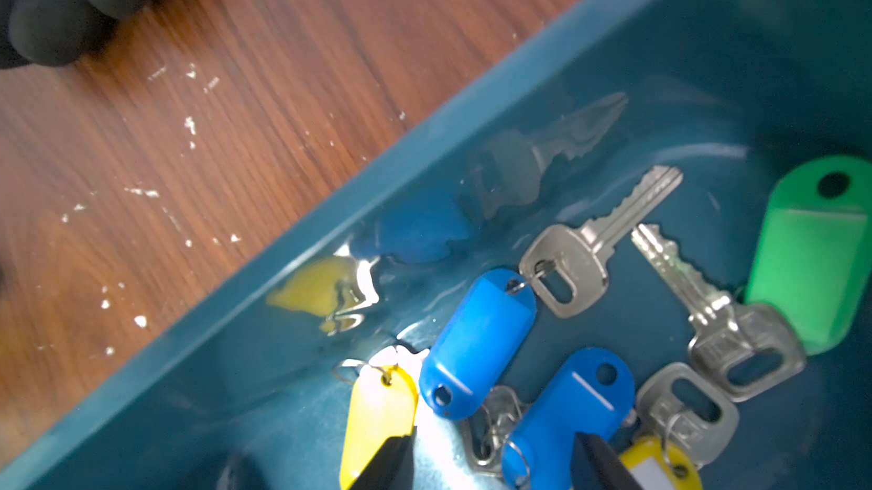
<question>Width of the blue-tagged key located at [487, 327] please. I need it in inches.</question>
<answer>0.8 inches</answer>
